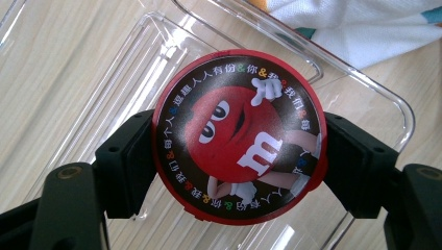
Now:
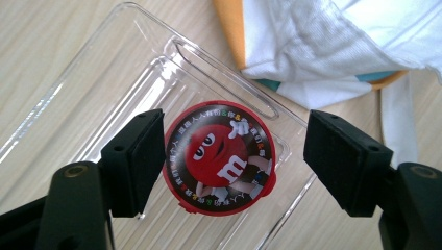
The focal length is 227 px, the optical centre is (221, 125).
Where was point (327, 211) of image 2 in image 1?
hidden
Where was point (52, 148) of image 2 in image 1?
[30, 138]
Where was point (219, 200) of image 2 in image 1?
[243, 202]
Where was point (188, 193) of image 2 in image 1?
[195, 194]
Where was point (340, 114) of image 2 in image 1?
[389, 75]
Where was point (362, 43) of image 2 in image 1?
out of view
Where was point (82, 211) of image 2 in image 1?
on the gripper
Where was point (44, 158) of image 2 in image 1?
[21, 151]
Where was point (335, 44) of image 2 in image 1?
out of view
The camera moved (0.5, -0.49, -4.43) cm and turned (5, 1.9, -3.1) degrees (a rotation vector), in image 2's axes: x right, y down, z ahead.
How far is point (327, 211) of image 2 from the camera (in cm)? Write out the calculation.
Match in image 1: hidden, so can't triangulate
Depth ≈ 19.8 cm
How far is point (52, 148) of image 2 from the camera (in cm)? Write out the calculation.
Match in image 1: (30, 138)
Lens distortion: small
With the camera's turn undone = (30, 138) rotated by (-5, -1.9, 3.1) degrees = (14, 148)
Disparity in x = 14 − 52 = -38 px
Pixels from centre = 14 − 221 = -207 px
Depth = (focal length × move right − pixels from centre × move ahead) ÷ disparity = (227 × 0.5 − (-207) × (-4.43)) ÷ (-38) = (113.5 − 917.01) ÷ (-38) = -803.51 ÷ (-38) = 21.1 cm
